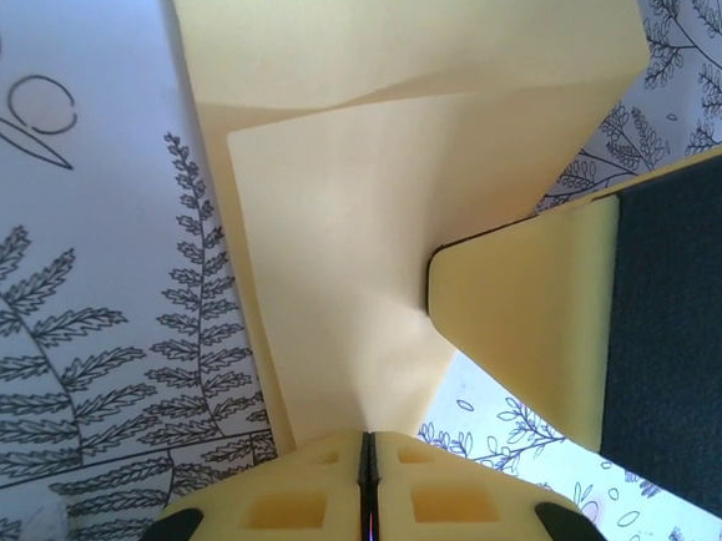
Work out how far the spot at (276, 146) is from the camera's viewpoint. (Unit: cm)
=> ~7.8 cm.
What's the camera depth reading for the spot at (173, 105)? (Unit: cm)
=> ~7.0 cm.
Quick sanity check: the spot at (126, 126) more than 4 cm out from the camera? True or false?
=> True.
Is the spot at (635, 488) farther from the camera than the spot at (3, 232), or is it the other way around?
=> The spot at (635, 488).
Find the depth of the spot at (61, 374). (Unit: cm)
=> ~6.7 cm.
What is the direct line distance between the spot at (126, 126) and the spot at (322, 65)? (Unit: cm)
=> ~3.2 cm.
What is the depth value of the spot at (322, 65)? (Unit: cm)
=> ~8.0 cm.
